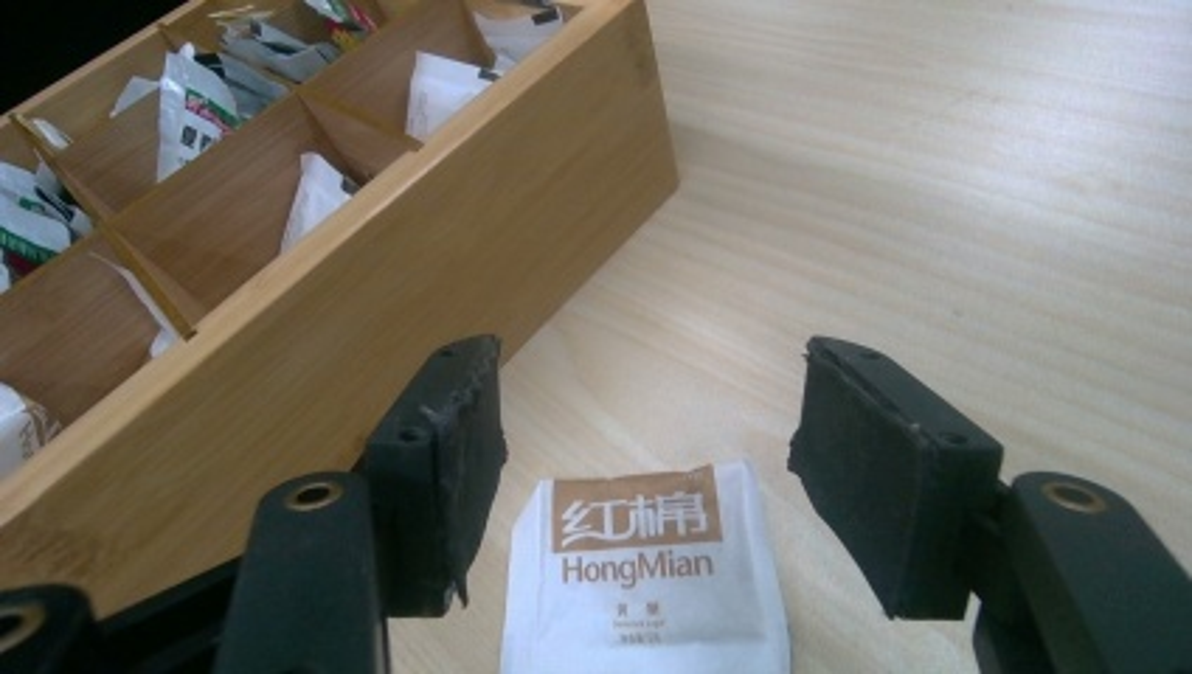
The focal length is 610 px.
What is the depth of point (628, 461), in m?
0.17
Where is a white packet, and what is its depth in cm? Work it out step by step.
Position in the image: (642, 577)
Opposite edges: (510, 567), (774, 567)
Apparent size = 774 - 510 = 264 px
True size: about 6.8 cm
Depth = focal length * true size / apparent size = 610 * 6.8 / 264 = 15.7 cm
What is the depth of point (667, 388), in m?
0.18
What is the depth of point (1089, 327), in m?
0.16
